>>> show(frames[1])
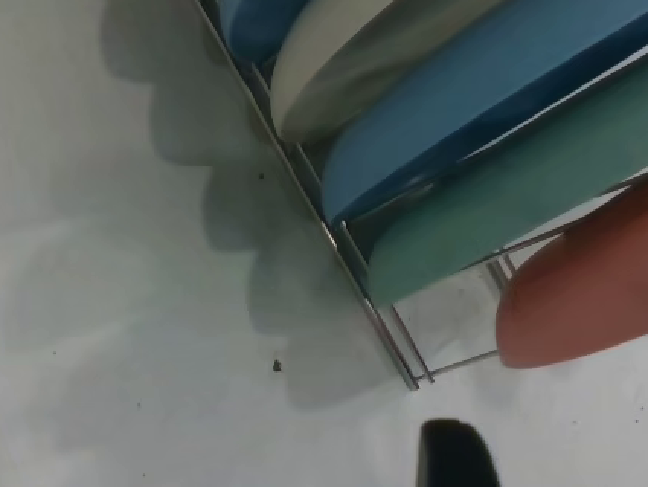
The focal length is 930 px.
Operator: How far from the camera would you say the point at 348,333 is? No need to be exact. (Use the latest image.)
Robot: around 35 cm
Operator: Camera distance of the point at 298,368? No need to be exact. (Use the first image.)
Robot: around 33 cm
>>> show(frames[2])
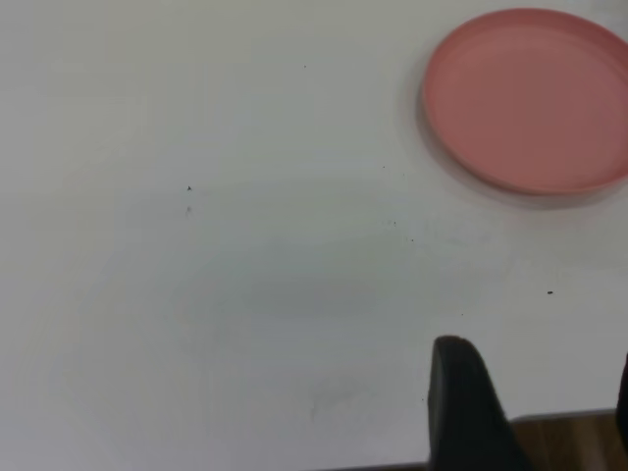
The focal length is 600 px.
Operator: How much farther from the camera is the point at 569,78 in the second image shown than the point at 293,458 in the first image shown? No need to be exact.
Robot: 15 cm
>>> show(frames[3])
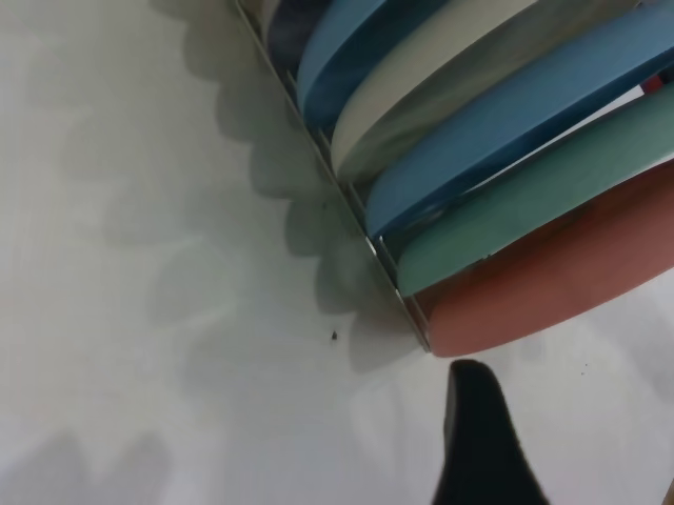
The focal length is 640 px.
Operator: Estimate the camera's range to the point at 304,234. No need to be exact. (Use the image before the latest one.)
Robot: around 41 cm
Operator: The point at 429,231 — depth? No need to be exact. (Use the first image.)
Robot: around 28 cm
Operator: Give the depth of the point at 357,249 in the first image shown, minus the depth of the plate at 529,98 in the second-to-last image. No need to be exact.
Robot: -11 cm
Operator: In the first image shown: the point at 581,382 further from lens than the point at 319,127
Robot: yes
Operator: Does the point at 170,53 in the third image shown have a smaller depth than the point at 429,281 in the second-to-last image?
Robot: yes
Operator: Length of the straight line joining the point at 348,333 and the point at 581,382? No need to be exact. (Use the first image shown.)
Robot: around 14 cm
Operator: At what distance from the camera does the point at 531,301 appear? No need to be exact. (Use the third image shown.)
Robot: around 26 cm
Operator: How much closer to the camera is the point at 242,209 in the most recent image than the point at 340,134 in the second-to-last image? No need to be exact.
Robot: 12 cm
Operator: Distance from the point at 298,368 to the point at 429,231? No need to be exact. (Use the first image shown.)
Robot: around 8 cm
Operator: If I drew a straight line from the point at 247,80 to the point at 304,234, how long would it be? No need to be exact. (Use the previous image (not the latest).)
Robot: around 14 cm
